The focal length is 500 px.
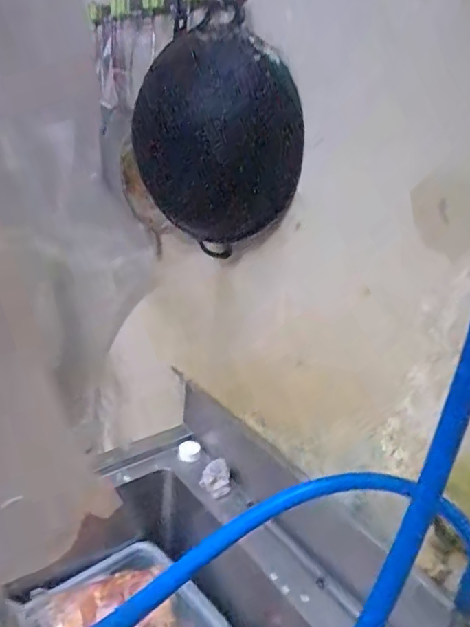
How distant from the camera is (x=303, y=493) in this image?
501mm

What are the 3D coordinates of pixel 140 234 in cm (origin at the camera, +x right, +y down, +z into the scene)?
(-16.5, -13.9, 87.8)

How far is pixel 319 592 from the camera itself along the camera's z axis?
71.7cm

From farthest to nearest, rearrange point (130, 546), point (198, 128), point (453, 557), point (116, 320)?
point (116, 320)
point (130, 546)
point (198, 128)
point (453, 557)

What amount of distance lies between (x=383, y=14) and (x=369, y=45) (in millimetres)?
51

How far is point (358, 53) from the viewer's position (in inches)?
31.79

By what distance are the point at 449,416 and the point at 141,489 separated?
0.710 m

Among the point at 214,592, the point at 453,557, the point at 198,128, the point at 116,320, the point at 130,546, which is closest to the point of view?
the point at 453,557

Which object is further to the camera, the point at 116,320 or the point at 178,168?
the point at 116,320

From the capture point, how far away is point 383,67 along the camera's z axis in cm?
83.9

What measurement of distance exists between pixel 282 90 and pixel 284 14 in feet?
0.347

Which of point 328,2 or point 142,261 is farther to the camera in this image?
point 142,261

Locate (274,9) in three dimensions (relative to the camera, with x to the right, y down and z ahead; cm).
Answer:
(5.4, -41.3, 68.2)

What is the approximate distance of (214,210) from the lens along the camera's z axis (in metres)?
0.819

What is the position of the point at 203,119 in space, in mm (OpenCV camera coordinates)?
(-46, -280, 723)

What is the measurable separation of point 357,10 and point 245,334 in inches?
21.43

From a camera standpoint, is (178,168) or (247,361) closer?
(178,168)

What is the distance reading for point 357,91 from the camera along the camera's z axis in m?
0.855

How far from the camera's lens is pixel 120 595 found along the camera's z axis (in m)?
0.864

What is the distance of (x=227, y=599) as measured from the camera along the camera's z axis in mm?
823

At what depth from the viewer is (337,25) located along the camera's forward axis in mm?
769

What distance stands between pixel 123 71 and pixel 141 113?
0.852 ft

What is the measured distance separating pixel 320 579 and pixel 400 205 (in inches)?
22.10
